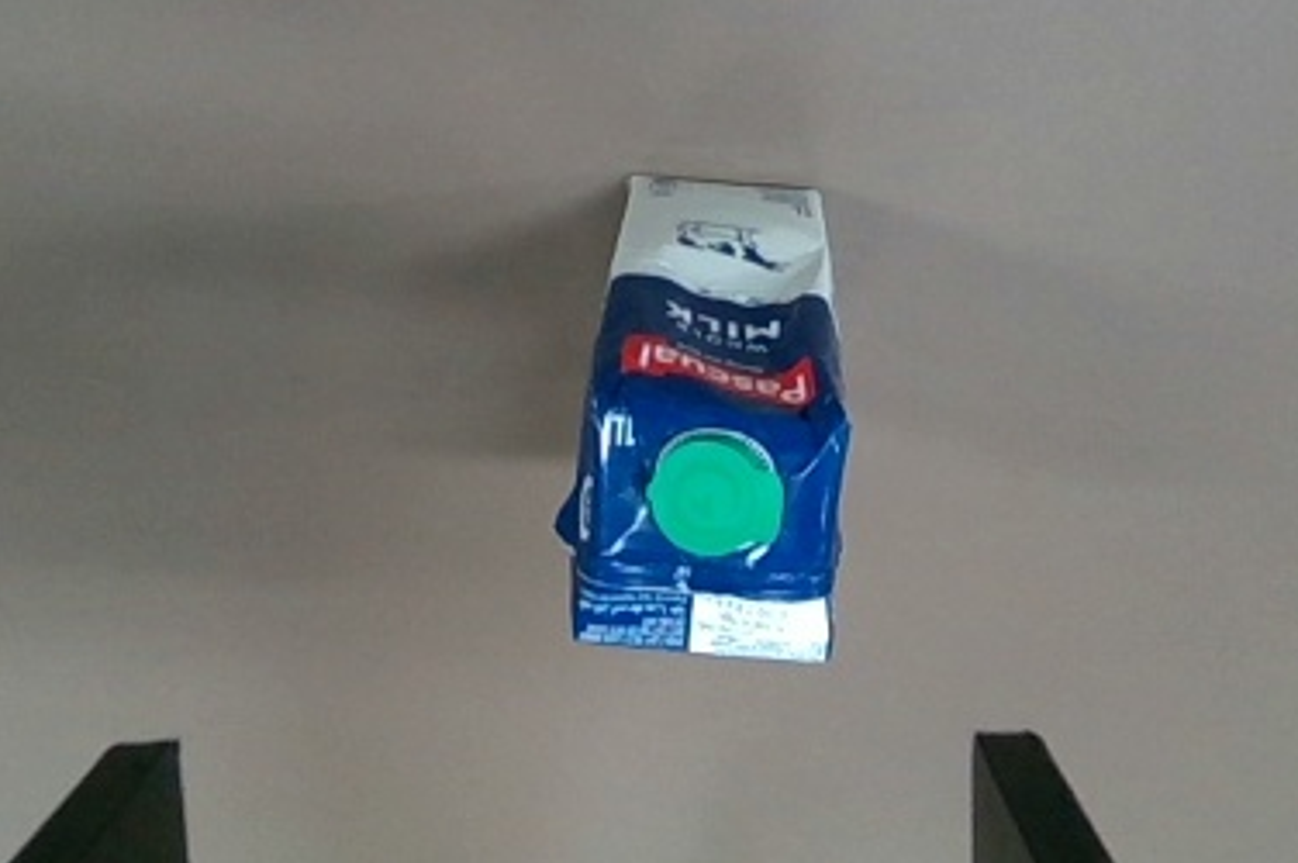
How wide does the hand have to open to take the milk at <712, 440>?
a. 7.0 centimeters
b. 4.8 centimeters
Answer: a
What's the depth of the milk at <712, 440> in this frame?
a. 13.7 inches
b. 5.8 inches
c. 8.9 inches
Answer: a
